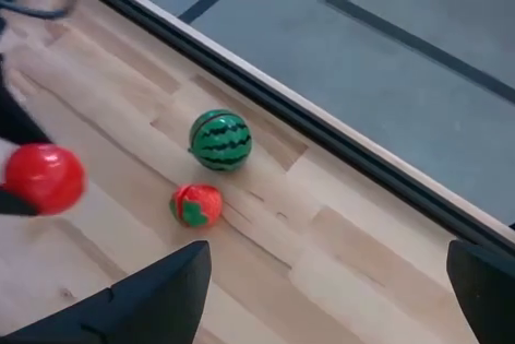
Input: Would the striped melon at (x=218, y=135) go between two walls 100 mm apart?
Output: yes
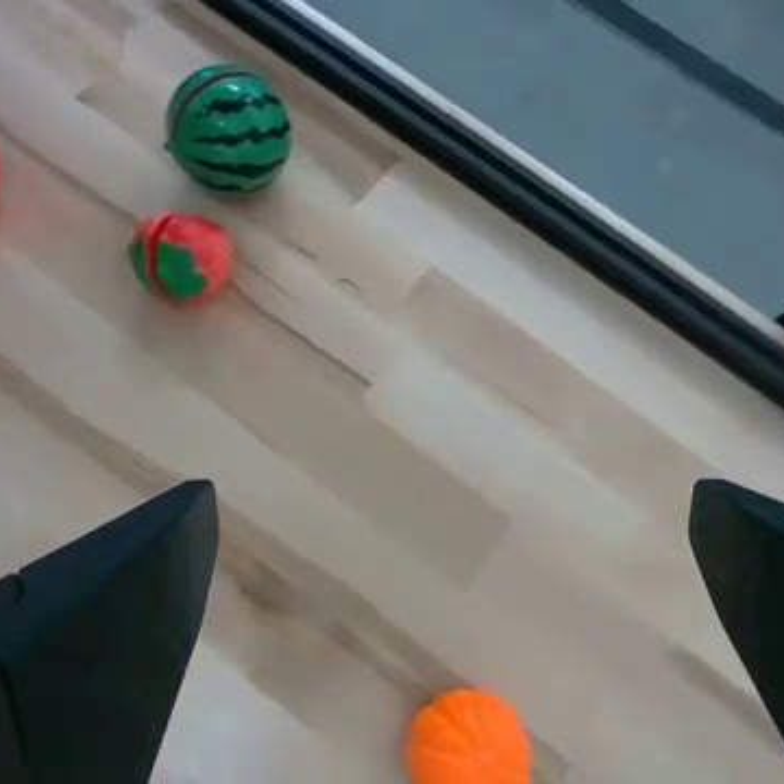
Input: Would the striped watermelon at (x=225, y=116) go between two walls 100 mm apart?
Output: yes
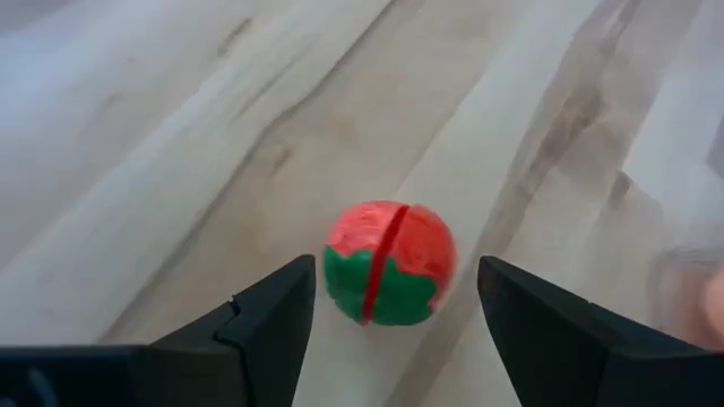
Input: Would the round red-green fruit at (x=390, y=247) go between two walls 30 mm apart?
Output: no
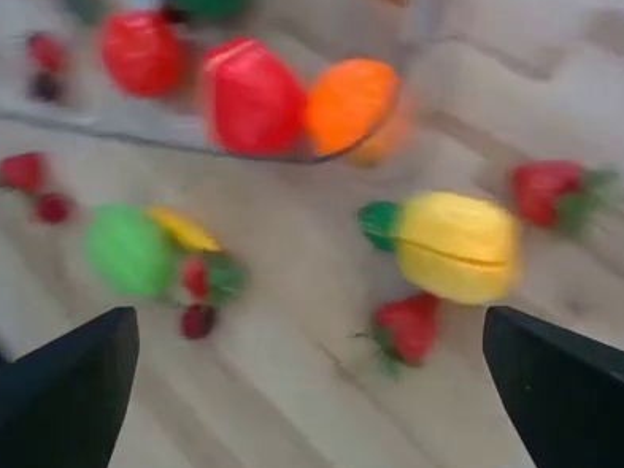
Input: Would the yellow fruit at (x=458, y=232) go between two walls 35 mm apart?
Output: no
